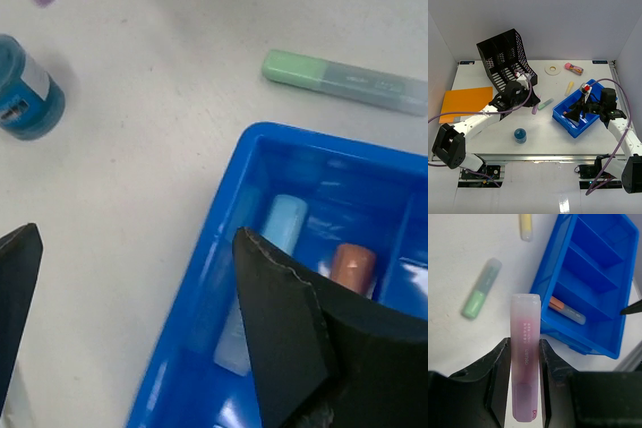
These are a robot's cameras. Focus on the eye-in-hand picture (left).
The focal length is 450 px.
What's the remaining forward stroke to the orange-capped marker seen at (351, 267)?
1.8in
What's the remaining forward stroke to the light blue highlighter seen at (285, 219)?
3.3in
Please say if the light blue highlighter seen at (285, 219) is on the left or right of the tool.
right
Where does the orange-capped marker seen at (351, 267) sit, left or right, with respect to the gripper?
right
